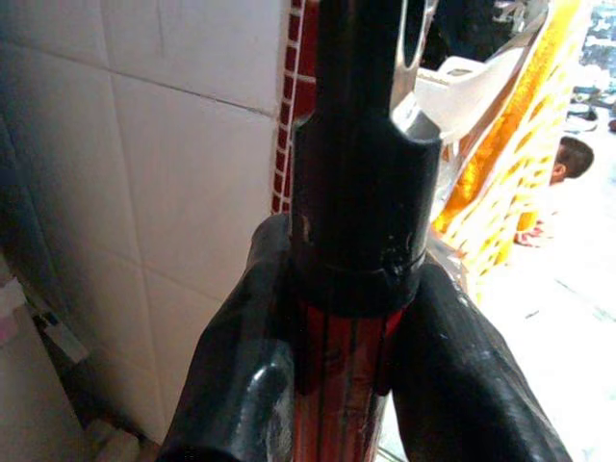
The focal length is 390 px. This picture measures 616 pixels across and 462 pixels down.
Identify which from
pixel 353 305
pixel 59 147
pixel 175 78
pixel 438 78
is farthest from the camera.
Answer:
pixel 438 78

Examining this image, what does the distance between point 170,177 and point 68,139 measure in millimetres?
142

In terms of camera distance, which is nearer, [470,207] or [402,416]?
[402,416]

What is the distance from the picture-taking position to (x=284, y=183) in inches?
12.75

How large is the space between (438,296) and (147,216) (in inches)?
16.63

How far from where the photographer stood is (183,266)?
452mm

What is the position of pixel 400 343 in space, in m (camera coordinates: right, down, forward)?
(0.016, 0.020, 0.070)

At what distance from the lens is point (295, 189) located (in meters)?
0.06

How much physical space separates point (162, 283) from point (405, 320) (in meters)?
0.47

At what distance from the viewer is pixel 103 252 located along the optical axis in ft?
1.69

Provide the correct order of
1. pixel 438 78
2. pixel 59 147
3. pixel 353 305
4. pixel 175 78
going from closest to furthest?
pixel 353 305 → pixel 175 78 → pixel 59 147 → pixel 438 78

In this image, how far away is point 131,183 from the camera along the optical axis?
1.379 ft

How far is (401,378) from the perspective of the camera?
0.07 meters

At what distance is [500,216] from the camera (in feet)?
3.32

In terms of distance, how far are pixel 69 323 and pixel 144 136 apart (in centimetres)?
46.9

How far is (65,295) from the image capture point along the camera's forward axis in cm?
62.8

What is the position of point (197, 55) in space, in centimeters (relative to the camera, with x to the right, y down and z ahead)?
(-8.8, -13.5, 30.3)

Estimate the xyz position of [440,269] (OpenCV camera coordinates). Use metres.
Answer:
(0.024, 0.007, 0.072)

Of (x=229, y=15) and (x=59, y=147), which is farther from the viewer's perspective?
(x=59, y=147)

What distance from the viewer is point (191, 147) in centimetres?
35.6

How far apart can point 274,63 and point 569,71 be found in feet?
3.00

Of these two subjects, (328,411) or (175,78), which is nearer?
(328,411)

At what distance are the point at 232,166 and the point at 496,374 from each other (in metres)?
0.31
